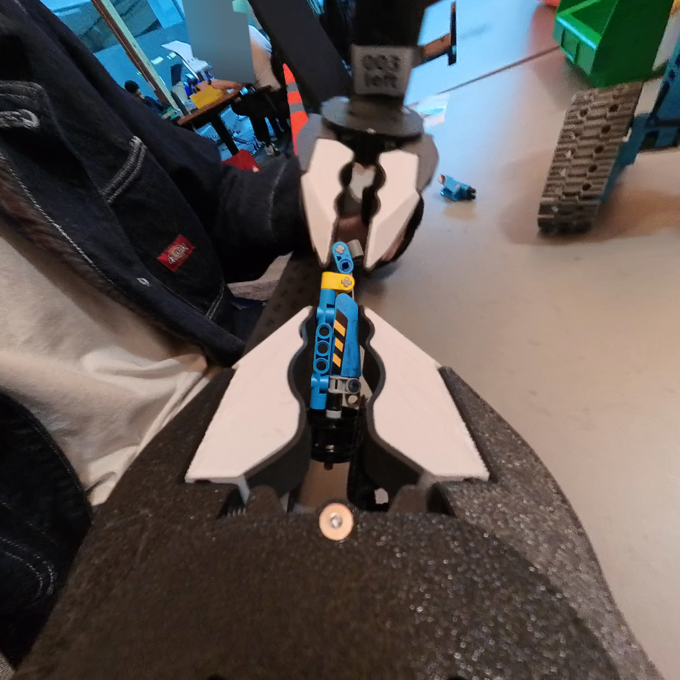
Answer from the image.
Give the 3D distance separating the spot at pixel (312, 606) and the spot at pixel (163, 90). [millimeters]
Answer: ~5778mm
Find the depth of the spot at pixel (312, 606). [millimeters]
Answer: About 42mm from the camera.
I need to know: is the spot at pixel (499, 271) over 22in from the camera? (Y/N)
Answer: N.
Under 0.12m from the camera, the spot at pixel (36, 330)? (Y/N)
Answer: N.
